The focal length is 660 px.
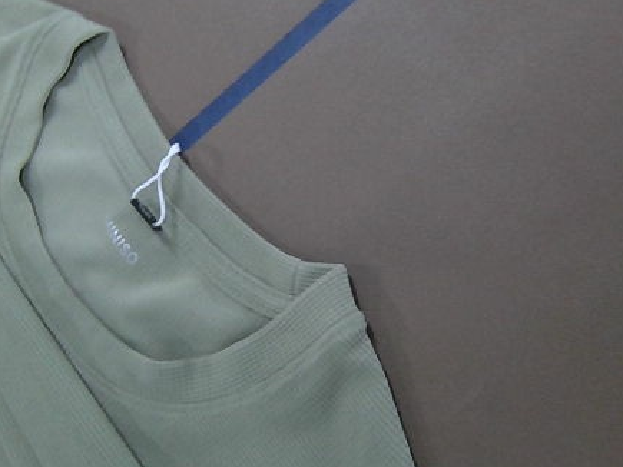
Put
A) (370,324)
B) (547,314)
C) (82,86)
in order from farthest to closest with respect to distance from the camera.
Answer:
(82,86)
(370,324)
(547,314)

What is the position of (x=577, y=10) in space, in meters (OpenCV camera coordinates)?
(0.101, -0.084, 0.246)

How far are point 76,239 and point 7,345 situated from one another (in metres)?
0.057

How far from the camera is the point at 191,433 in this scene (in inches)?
10.58

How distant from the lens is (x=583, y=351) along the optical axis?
0.225 metres

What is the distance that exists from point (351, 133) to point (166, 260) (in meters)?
0.095

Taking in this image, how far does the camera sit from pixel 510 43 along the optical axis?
253 millimetres

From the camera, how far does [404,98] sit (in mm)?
262

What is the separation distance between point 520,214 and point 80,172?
194mm

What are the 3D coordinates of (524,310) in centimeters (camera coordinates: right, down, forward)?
(7.6, 2.7, 23.4)

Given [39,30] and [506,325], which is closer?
[506,325]

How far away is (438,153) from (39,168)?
0.615ft

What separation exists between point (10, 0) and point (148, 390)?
0.213 metres

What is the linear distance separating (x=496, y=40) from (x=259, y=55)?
10.0 cm

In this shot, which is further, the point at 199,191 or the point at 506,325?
the point at 199,191

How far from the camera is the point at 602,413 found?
0.220 meters

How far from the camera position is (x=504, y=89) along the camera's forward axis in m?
0.250

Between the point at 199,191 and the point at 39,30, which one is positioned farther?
the point at 39,30

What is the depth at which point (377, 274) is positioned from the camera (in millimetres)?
255

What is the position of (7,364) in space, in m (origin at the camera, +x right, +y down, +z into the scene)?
(-0.136, 0.059, 0.303)

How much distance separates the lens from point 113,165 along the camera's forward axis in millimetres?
299

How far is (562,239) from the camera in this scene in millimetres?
233

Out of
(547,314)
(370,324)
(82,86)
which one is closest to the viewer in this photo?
(547,314)
